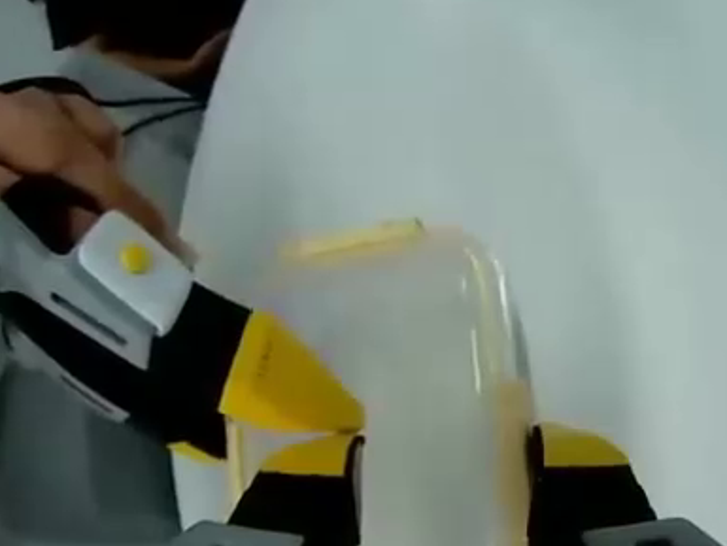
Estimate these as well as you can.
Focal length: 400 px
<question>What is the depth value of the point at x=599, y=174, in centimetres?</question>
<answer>18.8</answer>
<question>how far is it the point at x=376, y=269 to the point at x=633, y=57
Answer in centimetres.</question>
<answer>22.5</answer>
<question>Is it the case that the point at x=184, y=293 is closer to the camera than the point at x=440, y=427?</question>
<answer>yep</answer>
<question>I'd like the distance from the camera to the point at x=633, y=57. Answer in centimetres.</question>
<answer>19.5</answer>
